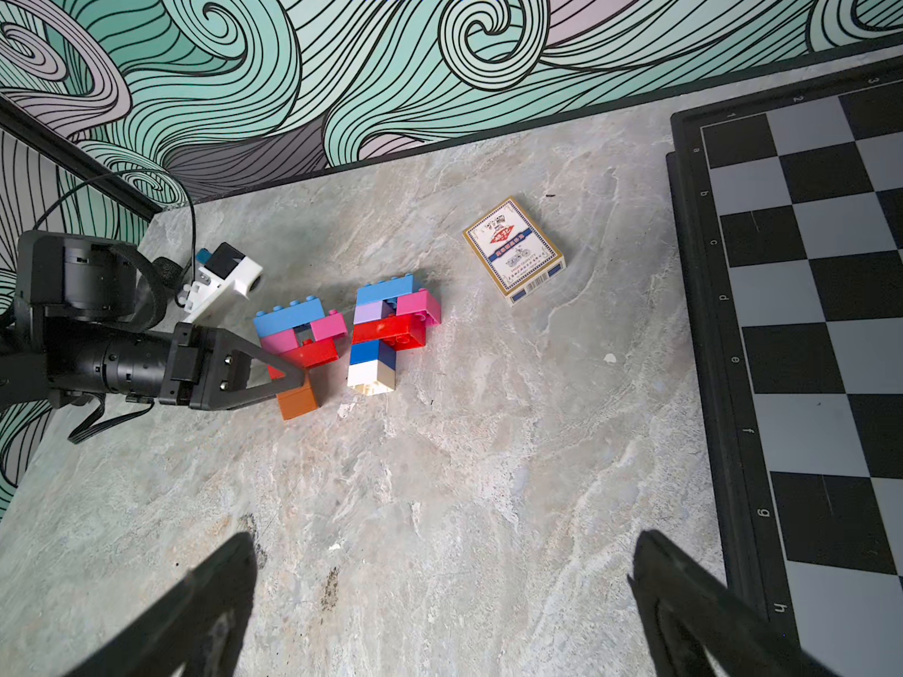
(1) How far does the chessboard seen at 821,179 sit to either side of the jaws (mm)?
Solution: Right by 245 millimetres
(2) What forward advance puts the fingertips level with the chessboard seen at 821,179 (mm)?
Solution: 201 millimetres
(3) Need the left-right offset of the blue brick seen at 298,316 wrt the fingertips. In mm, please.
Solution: Left by 145 millimetres
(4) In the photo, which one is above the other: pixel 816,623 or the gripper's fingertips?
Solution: The gripper's fingertips
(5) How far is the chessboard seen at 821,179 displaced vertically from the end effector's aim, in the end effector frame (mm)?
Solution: Up by 62 millimetres
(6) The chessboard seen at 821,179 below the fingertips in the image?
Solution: No
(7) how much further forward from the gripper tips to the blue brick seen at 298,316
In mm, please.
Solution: 289 millimetres
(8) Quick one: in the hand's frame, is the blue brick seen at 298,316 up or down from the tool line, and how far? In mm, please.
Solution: Down by 69 millimetres
